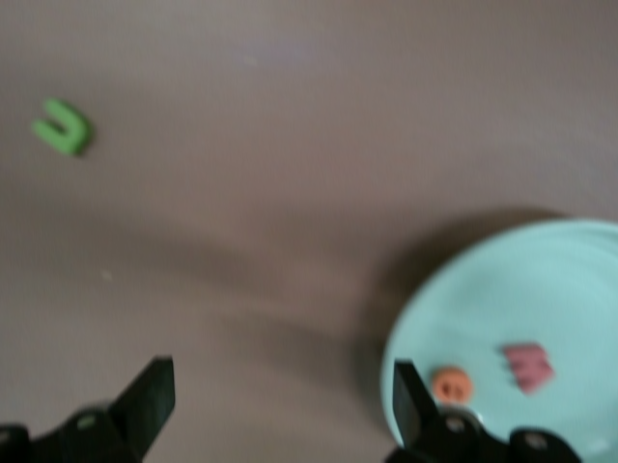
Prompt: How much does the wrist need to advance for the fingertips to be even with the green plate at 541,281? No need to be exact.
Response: 66 millimetres

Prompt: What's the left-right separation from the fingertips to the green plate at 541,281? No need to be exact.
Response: right: 153 millimetres

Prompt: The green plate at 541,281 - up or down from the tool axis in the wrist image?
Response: up

